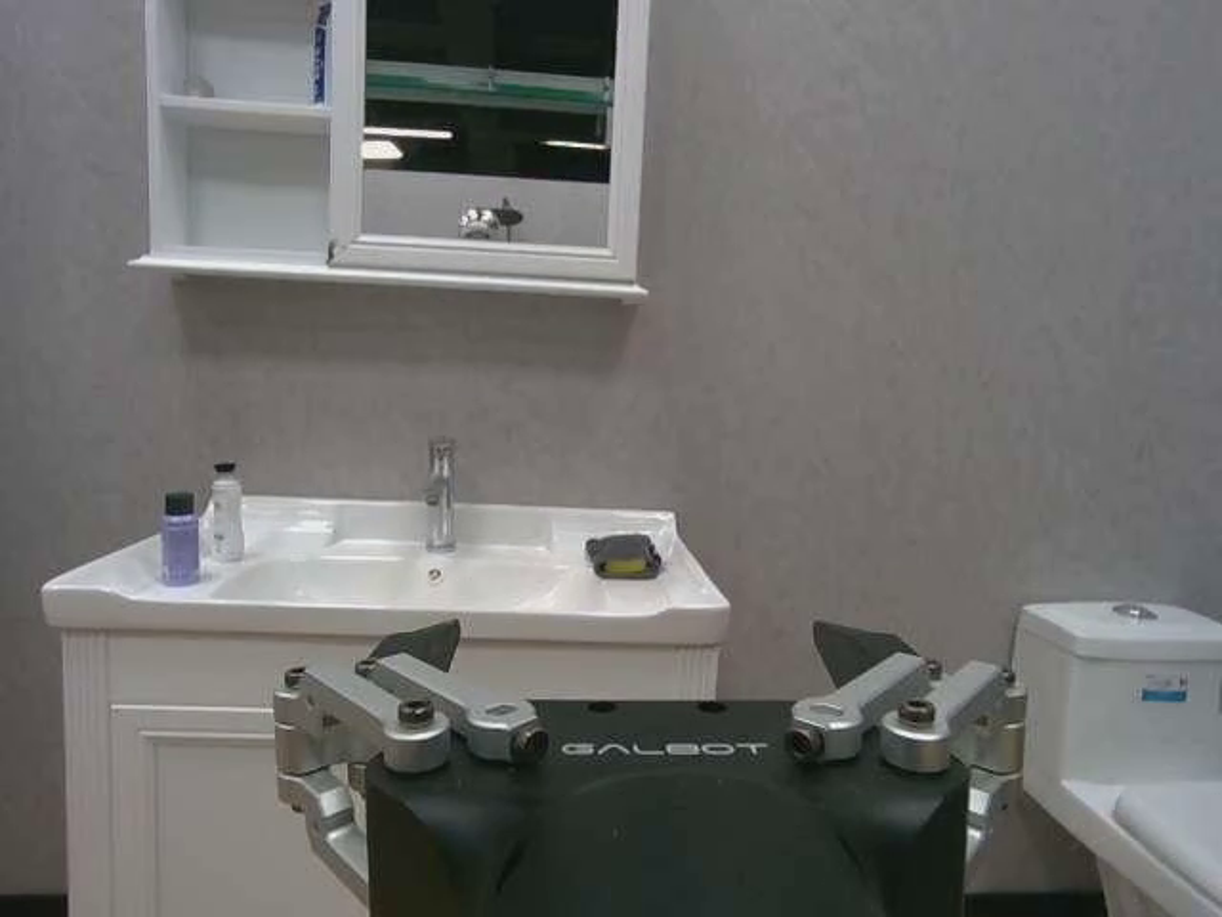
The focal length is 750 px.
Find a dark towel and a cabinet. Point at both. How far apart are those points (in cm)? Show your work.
Dark towel: at (625, 554), depth: about 116.6 cm
Cabinet: at (239, 172), depth: about 123.0 cm
Offset in the image plane: about 89.5 cm
Depth offset = 123.0 - 116.6 = 6.4 cm
Straight-line distance = sqrt(offset in the image plane^2 + depth offset^2) = sqrt(89.5^2 + 6.4^2) = 89.7 cm
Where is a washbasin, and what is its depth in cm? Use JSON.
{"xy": [384, 608], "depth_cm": 85.6}
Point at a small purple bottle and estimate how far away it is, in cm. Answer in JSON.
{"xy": [182, 541], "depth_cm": 98.4}
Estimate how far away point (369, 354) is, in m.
1.285
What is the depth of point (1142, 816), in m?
1.127
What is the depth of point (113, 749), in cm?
87.3
